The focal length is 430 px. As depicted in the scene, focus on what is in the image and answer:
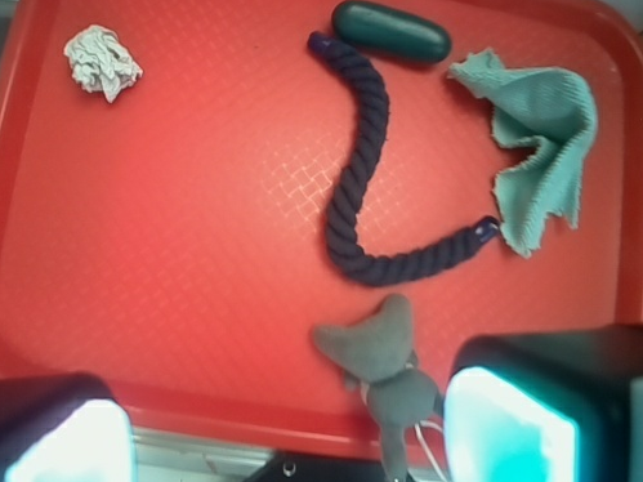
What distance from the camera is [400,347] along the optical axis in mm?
221

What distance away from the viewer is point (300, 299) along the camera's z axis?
0.245 meters

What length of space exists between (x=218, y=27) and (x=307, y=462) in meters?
0.256

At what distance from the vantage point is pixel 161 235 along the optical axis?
0.782ft

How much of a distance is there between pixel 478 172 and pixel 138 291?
0.214m

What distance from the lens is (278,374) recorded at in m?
0.242

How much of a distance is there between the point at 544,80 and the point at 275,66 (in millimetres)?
150

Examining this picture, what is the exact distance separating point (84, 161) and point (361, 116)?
0.163m

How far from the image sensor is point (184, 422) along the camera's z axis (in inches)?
8.85

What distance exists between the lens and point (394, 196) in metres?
0.256

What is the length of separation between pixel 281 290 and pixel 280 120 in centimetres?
10.0

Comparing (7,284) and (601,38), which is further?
(601,38)

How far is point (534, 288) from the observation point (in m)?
0.264

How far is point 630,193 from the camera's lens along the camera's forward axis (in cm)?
27.3

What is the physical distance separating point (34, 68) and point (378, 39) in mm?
205

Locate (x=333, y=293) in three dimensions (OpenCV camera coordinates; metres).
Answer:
(0.007, 0.030, 0.248)

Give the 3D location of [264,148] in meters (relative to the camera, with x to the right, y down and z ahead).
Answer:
(-0.033, -0.054, 0.248)

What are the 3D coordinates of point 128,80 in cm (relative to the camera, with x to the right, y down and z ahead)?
(-11.0, -9.1, 23.0)

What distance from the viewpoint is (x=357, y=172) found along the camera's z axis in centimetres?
23.6
